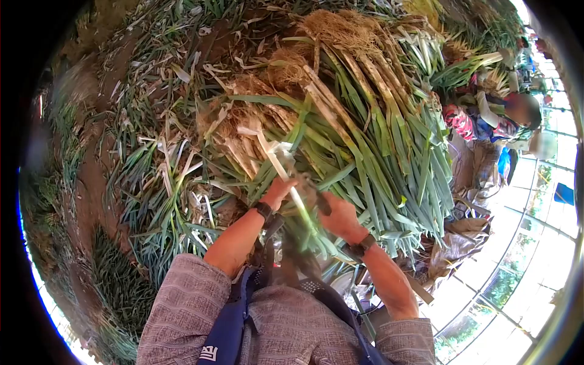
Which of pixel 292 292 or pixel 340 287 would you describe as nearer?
pixel 292 292

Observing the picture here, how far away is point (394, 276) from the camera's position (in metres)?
0.343

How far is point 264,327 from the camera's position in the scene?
203 millimetres

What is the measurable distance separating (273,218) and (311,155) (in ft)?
0.856

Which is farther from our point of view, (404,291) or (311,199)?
(311,199)

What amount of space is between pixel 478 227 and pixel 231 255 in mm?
1958

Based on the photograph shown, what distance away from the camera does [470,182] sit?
1.561 meters

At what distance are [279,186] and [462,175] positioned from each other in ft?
6.734

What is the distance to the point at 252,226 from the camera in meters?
0.426

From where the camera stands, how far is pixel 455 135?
1383 mm

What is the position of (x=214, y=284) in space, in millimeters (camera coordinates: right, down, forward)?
(-137, 148, 229)

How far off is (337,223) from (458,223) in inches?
66.22

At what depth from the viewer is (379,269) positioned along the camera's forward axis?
367 mm

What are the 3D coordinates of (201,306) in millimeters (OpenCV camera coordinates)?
(-134, 155, 176)

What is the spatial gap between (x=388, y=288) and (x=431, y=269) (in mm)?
1311

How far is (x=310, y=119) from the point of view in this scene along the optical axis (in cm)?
60.9

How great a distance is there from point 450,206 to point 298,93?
709mm

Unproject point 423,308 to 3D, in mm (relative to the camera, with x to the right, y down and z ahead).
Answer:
(1191, 1238, 1290)

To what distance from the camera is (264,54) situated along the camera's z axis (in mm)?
999

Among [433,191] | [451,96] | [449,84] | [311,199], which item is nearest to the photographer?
[311,199]

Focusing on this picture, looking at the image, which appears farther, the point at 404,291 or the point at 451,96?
the point at 451,96

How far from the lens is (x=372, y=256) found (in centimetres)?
38.9

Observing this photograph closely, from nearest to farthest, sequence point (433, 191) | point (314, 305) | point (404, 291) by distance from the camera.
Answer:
1. point (314, 305)
2. point (404, 291)
3. point (433, 191)
